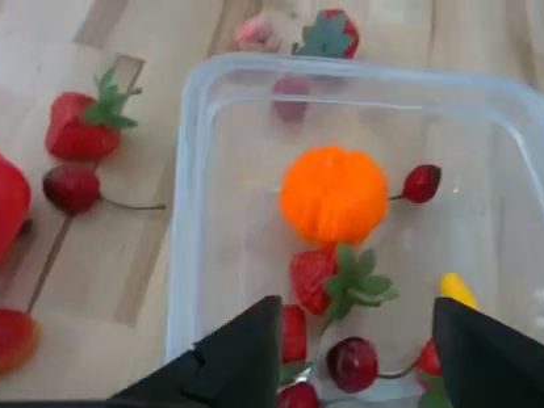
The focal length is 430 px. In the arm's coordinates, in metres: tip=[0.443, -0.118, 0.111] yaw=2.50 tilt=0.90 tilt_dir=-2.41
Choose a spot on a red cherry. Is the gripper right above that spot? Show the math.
Red cherry: pixel (352, 358)
Where the gripper would land: (301, 378)
Offset right in the image ~ 0.022 m
Offset up in the image ~ 0.009 m
Image right, in the arm's axes = (cos(yaw), sin(yaw)) = (cos(2.50), sin(2.50)) = (-0.801, 0.598)
Image up, in the arm's axes = (-sin(yaw), cos(yaw)) = (-0.598, -0.801)
Move = offset right * image right + offset up * image up = 0.022 * (-0.801, 0.598) + 0.009 * (-0.598, -0.801) = (-0.023, 0.006) m
Target = tip + move = (0.443, -0.118) + (-0.023, 0.006) = (0.420, -0.112) m
Distance to move = sqrt((-0.023)**2 + 0.006**2) = 0.024 m
Lined up (within 0.02 m)? 0.024 >= 0.02, so no
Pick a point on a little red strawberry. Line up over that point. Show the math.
Little red strawberry: pixel (294, 329)
Where the gripper would land: (301, 378)
Offset right in the image ~ -0.005 m
Offset up in the image ~ 0.016 m
Image right, in the arm's axes = (cos(yaw), sin(yaw)) = (cos(2.50), sin(2.50)) = (-0.801, 0.598)
Image up, in the arm's axes = (-sin(yaw), cos(yaw)) = (-0.598, -0.801)
Move = offset right * image right + offset up * image up = -0.005 * (-0.801, 0.598) + 0.016 * (-0.598, -0.801) = (-0.006, -0.016) m
Target = tip + move = (0.443, -0.118) + (-0.006, -0.016) = (0.437, -0.134) m
Distance to move = sqrt((-0.006)**2 + (-0.016)**2) = 0.017 m
Lined up before moving (within 0.02 m)? 0.017 < 0.02, so yes
